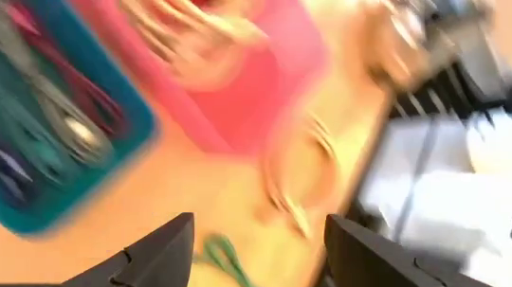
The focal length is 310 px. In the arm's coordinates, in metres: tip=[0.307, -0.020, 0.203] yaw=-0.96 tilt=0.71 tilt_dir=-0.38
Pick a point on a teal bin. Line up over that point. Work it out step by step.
Teal bin: pixel (30, 221)
Going straight down, the gripper lands at: (108, 197)
Offset right in the image ≈ -0.062 m
Offset up in the image ≈ -0.012 m
Image right, in the arm's axes = (cos(yaw), sin(yaw)) = (cos(-0.96), sin(-0.96)) = (0.574, -0.819)
Image up, in the arm's axes = (-sin(yaw), cos(yaw)) = (0.819, 0.574)
Move = offset right × image right + offset up × image up = -0.062 × (0.574, -0.819) + (-0.012) × (0.819, 0.574) = (-0.045, 0.044) m
Target = tip + move = (0.307, -0.020) + (-0.045, 0.044) = (0.262, 0.024) m
Length of the move = √((-0.045)² + 0.044²) = 0.063 m
Already lined up (within 0.02 m)? 0.063 ≥ 0.02, so no
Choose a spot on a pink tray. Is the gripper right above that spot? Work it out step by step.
Pink tray: pixel (228, 116)
Going straight down, the gripper lands at: (108, 197)
Offset right in the image ≈ 0.131 m
Offset up in the image ≈ 0.089 m
Image right, in the arm's axes = (cos(yaw), sin(yaw)) = (cos(-0.96), sin(-0.96)) = (0.574, -0.819)
Image up, in the arm's axes = (-sin(yaw), cos(yaw)) = (0.819, 0.574)
Move = offset right × image right + offset up × image up = 0.131 × (0.574, -0.819) + 0.089 × (0.819, 0.574) = (0.148, -0.056) m
Target = tip + move = (0.307, -0.020) + (0.148, -0.056) = (0.455, -0.076) m
Length of the move = √(0.148² + (-0.056)²) = 0.158 m
Lined up (within 0.02 m)? 0.158 ≥ 0.02, so no
